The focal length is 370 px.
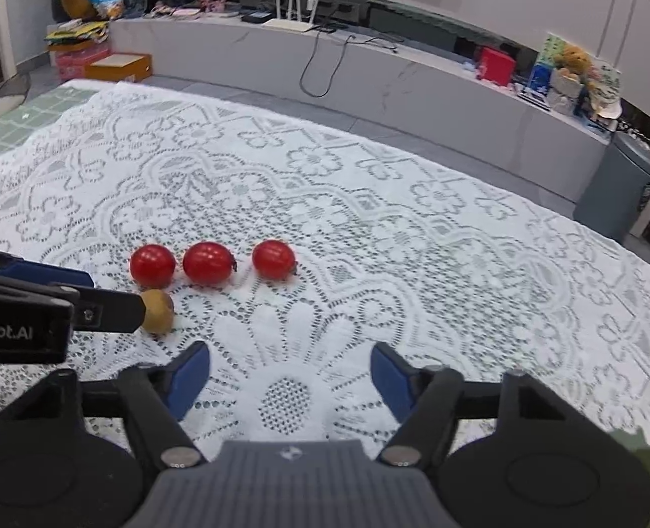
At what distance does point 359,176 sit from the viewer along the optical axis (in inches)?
15.05

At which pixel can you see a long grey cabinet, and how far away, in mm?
[398, 78], 1292 mm

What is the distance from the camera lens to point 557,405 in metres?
0.069

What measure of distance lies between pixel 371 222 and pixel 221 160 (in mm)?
168

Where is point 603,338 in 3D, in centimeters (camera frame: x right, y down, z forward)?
(26.7, 7.0, 28.1)

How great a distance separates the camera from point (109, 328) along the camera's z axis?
0.139 meters

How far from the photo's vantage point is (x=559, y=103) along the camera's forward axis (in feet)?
3.954

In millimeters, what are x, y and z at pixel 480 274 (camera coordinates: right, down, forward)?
(137, 10, 311)

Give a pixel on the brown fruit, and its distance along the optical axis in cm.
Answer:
[160,311], 21.1 cm

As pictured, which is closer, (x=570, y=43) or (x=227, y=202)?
(x=227, y=202)

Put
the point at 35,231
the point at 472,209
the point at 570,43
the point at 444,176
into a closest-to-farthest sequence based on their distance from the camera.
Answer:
1. the point at 35,231
2. the point at 472,209
3. the point at 444,176
4. the point at 570,43

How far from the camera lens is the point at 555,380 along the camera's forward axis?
0.243 meters

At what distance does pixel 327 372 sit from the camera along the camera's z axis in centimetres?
22.6

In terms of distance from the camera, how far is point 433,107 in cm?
132.4

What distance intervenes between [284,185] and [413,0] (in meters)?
1.434

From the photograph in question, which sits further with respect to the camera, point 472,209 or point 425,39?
point 425,39

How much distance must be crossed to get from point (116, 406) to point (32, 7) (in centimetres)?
287.5

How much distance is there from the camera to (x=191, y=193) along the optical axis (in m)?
0.325

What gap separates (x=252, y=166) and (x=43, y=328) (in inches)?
12.17
